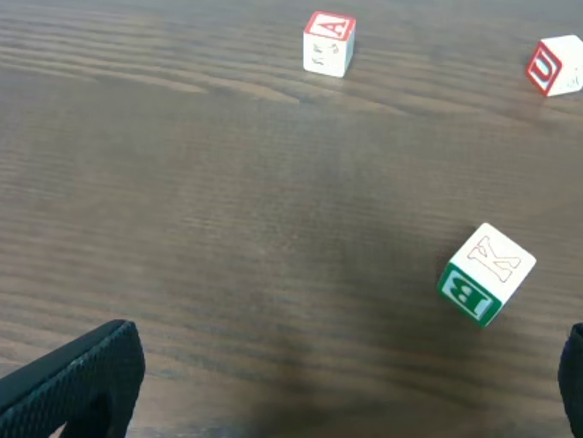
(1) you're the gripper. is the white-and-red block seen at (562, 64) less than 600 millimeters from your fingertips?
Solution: Yep
